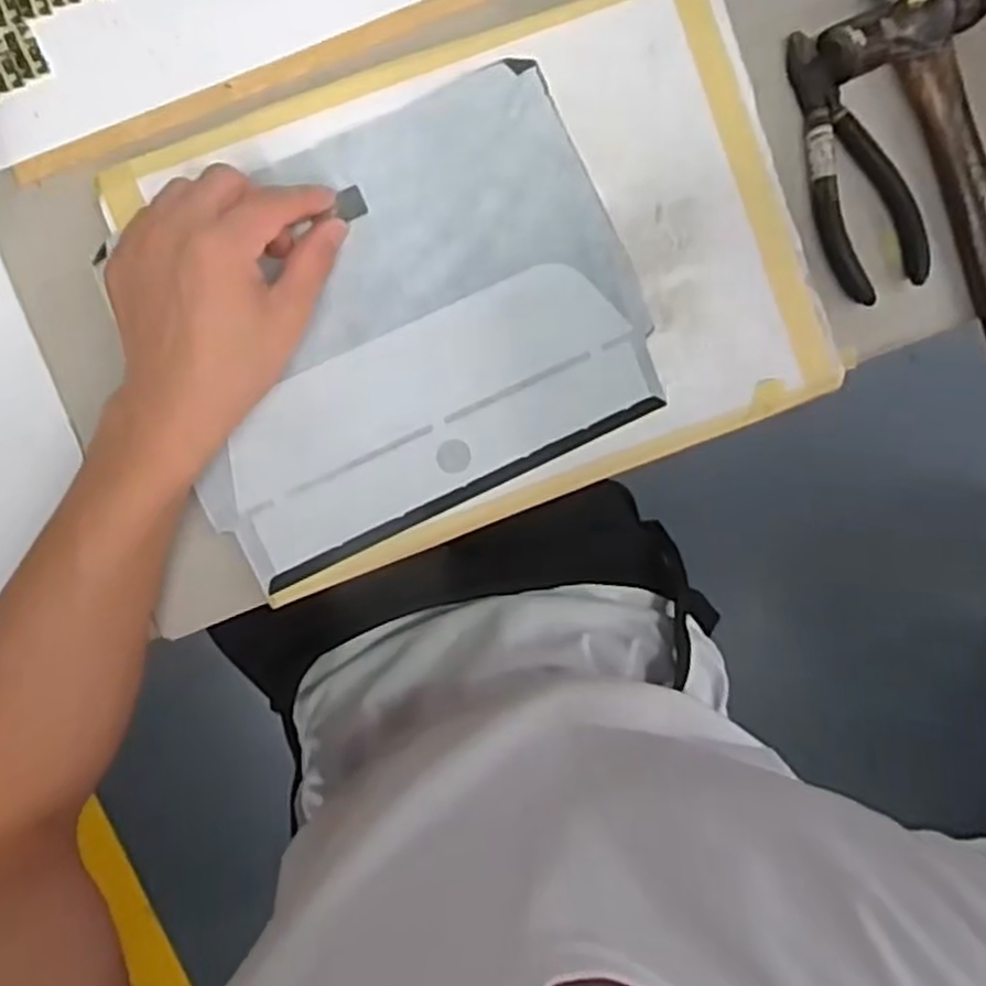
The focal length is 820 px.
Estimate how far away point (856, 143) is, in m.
0.447
